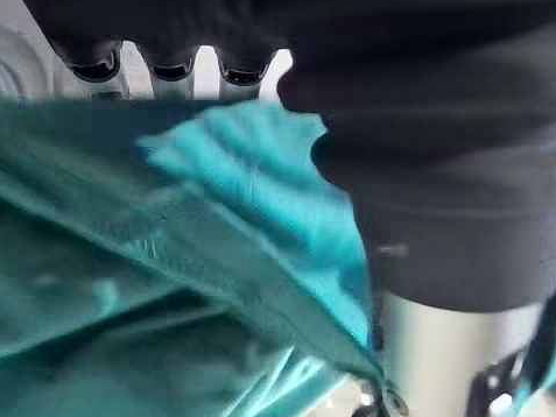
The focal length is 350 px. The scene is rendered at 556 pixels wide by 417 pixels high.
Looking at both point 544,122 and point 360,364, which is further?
point 360,364

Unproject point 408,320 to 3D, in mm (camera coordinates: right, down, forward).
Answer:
(46, 40, 130)

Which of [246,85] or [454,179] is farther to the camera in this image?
[246,85]

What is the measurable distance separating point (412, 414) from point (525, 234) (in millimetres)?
91

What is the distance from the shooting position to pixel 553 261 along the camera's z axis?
0.354ft

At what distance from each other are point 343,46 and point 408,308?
0.092m

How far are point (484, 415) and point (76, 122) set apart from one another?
0.171 meters

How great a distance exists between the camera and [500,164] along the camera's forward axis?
0.088 m

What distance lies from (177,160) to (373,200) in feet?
0.212

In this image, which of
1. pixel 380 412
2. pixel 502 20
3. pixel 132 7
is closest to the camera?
pixel 502 20

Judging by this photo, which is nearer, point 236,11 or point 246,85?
point 236,11

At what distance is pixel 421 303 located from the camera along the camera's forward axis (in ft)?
0.403

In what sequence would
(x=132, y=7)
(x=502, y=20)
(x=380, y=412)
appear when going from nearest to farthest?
(x=502, y=20)
(x=132, y=7)
(x=380, y=412)

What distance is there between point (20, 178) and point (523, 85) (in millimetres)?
133

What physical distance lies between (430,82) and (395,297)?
8.3 centimetres

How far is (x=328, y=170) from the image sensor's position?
8.4 centimetres

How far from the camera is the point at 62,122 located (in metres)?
0.099

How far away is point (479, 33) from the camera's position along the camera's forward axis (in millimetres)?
68

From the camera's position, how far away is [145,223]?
0.122 m

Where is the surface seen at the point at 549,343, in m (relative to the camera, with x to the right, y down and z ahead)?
(0.127, 0.063, 0.175)

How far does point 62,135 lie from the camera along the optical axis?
9.8 centimetres

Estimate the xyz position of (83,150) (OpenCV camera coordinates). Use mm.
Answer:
(-61, -18, 107)

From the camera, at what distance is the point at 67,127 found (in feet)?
0.324
